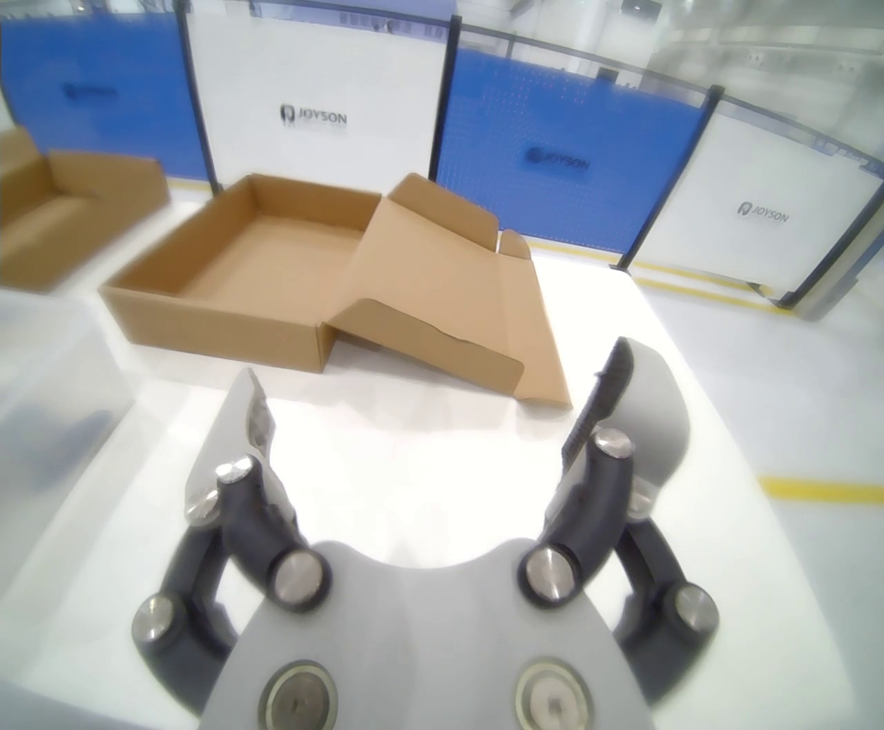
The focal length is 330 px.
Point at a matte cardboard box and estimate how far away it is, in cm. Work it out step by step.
Location: (280, 265)
Edges: (158, 244), (542, 297)
Size in pixels = √((542 - 158)² + (297 - 244)²) = 388 px
Actual size ≈ 48.9 cm
Depth = focal length × actual size / size in pixels = 330 × 48.9 / 388 = 41.6 cm
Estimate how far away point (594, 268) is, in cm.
59.2
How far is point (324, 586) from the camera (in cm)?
5.7
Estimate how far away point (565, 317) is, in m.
0.475
